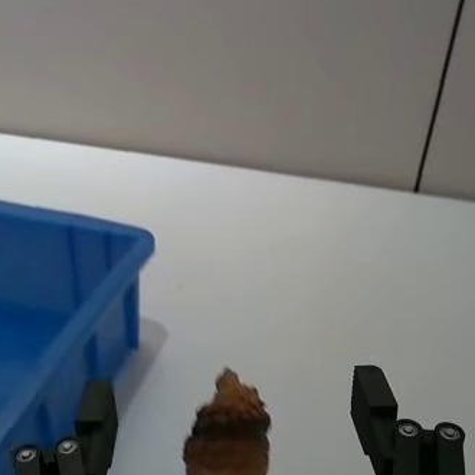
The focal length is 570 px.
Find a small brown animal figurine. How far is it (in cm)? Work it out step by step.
Pixel: (223, 461)
Edges: (186, 440), (270, 444)
Size in pixels = √((270 − 186)² + (444 − 440)²) = 84 px
Physical size ≈ 3.2 cm
Depth = focal length × physical size ÷ size in pixels = 570 × 3.2 ÷ 84 = 21.7 cm
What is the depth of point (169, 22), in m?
0.523
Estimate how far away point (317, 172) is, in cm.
56.5
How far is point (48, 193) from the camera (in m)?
0.508
